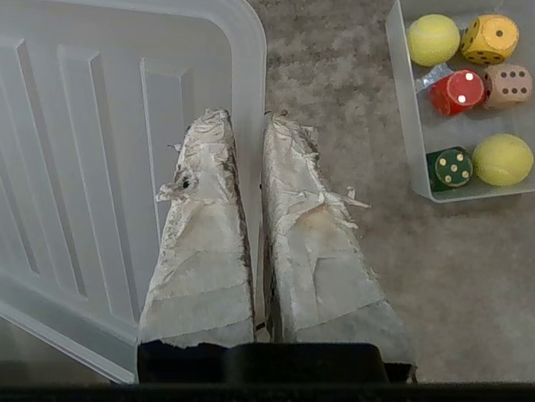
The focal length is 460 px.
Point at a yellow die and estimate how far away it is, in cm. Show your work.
Location: (490, 39)
Edge pixels: (466, 28), (512, 51)
Span in pixels = √((512 − 466)² + (51 − 28)²) = 51 px
Physical span ≈ 6.2 cm
Distance from the camera = focal length × physical span ÷ span in pixels = 460 × 6.2 ÷ 51 = 55.9 cm
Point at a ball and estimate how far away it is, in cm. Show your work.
Location: (433, 39)
Edge pixels: (408, 45), (459, 34)
Span in pixels = √((459 − 408)² + (45 − 34)²) = 52 px
Physical span ≈ 6.3 cm
Distance from the camera = focal length × physical span ÷ span in pixels = 460 × 6.3 ÷ 52 = 55.7 cm
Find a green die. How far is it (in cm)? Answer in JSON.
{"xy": [449, 168], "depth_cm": 56.5}
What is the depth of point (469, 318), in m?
0.602
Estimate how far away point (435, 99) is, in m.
0.601
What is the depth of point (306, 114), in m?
0.636
